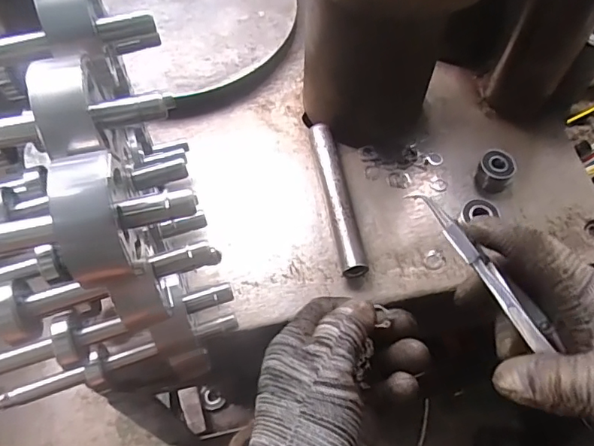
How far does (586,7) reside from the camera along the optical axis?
0.394 meters

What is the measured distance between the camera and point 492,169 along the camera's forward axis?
0.430 meters

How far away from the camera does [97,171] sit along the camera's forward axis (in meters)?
0.190

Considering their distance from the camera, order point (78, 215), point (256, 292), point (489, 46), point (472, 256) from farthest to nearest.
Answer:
1. point (489, 46)
2. point (256, 292)
3. point (472, 256)
4. point (78, 215)

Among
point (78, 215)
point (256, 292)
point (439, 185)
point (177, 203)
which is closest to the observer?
point (78, 215)

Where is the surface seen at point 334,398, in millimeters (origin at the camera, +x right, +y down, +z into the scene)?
(20, 92, 263)

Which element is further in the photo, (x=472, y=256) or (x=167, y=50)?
(x=167, y=50)

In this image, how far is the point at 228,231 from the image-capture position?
422 millimetres

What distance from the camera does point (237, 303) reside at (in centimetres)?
38.5

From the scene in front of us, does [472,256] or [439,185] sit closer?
[472,256]

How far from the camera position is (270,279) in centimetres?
39.9

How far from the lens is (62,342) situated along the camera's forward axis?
0.280m

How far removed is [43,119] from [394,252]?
0.278 meters

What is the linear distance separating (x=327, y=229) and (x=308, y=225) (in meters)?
0.016

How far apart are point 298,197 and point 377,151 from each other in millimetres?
85

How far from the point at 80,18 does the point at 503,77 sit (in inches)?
14.65

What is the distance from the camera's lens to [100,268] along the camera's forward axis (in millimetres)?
194

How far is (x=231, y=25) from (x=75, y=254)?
0.385 m

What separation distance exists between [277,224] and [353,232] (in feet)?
0.215

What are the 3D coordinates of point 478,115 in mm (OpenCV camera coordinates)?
(177, -104, 489)

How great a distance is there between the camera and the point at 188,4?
1.729 feet

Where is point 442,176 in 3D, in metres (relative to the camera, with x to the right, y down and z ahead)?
(0.129, -0.041, 0.448)

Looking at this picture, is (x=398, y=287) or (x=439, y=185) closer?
(x=398, y=287)
